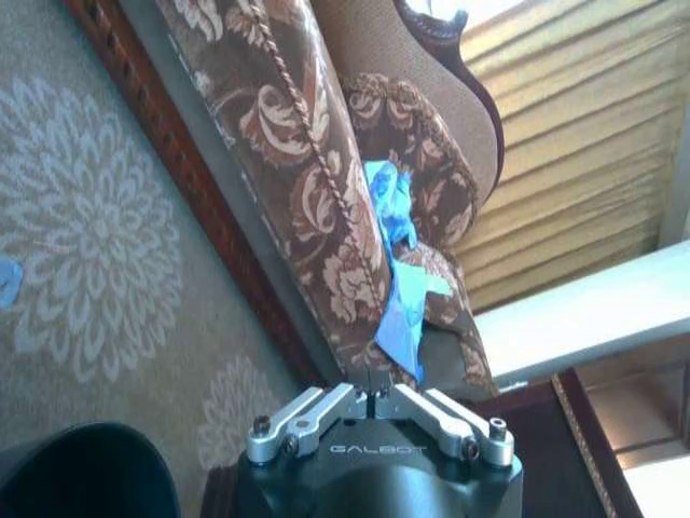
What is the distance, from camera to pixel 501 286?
129.19 inches

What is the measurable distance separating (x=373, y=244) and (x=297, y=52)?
16.22 inches

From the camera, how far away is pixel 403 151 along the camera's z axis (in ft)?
4.622

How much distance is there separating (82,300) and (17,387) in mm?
142

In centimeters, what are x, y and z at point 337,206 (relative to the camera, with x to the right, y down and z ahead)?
(-2.7, -9.5, 79.8)

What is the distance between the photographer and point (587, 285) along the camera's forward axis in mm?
2884

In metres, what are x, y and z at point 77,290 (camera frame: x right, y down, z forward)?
(-0.477, 0.038, 0.609)

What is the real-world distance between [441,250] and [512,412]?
3.613 feet

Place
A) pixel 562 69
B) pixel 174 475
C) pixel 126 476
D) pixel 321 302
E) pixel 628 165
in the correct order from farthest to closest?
1. pixel 628 165
2. pixel 562 69
3. pixel 321 302
4. pixel 174 475
5. pixel 126 476

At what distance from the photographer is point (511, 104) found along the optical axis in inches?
92.31

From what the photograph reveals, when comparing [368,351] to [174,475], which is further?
[368,351]

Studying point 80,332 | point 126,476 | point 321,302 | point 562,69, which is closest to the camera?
point 126,476

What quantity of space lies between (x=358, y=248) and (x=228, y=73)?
41.0 centimetres

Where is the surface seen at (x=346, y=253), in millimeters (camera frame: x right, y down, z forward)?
(-8, -17, 857)

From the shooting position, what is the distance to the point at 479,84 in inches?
67.77

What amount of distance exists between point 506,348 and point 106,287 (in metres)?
2.800

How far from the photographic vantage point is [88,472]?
40.5cm

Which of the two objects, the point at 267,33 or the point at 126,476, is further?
the point at 267,33

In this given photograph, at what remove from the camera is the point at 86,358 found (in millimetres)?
602

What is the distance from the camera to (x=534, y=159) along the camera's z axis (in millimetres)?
2581

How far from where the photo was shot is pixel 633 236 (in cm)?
301.3

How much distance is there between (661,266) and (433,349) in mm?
2474

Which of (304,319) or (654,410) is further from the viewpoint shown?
(654,410)
